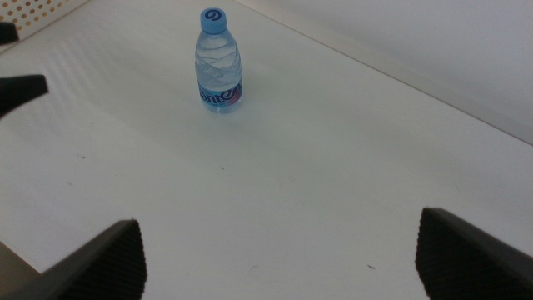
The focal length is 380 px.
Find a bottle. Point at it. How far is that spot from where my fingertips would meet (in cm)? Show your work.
Where the fingertips would meet: at (283, 253), depth ≈ 11.9 cm
Bottle: at (221, 62), depth ≈ 50.8 cm
Ahead = object depth - fingertip depth = 50.8 - 11.9 = 38.9 cm
Right of the fingertips ≈ -6.1 cm
Down from the fingertips ≈ -15.3 cm
Distance = √(ahead² + right² + down²) = √(38.9² + (-6.1)² + (-15.3)²) = 42.2 cm
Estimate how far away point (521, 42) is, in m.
0.555
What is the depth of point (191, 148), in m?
0.554
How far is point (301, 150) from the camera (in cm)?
56.8
